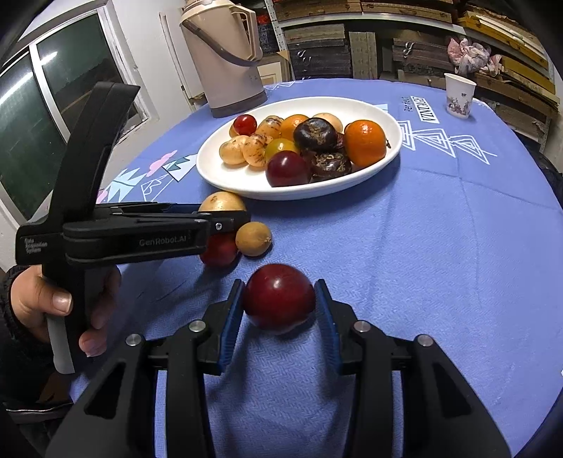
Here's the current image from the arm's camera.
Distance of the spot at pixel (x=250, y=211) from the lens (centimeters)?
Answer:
21.4
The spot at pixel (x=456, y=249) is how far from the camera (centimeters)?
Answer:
13.0
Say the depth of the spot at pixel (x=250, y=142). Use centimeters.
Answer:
22.1
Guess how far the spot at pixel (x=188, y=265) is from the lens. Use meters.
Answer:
0.187
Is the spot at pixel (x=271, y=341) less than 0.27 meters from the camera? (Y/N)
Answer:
Y.
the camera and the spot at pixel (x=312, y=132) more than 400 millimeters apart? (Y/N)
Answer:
N.
